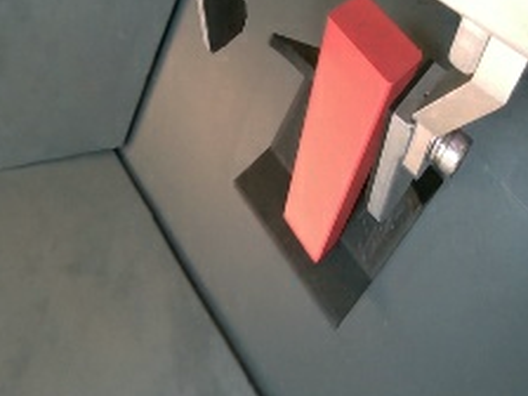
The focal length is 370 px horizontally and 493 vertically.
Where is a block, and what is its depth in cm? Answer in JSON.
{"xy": [366, 62], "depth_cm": 16.4}
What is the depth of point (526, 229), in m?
0.233
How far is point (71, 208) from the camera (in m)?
0.416
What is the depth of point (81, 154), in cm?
44.0
